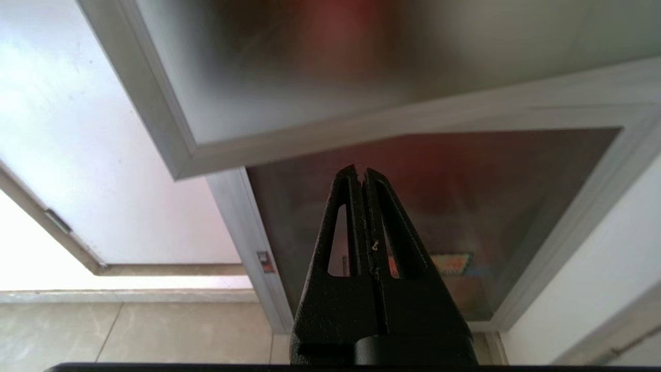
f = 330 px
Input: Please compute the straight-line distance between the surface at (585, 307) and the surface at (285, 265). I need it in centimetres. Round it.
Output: 61 cm
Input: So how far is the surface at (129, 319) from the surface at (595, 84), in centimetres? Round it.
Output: 148 cm
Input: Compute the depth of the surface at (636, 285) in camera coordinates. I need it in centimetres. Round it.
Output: 53 cm
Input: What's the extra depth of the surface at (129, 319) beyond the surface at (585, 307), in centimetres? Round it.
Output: 58 cm
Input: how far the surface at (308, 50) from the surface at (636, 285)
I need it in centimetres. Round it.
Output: 63 cm
